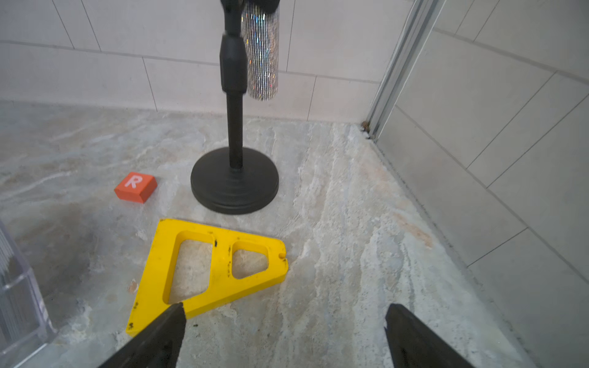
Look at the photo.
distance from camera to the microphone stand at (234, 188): 262 millimeters
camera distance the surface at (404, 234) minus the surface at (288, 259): 47 millimeters
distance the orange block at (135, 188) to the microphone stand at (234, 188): 110 millimeters
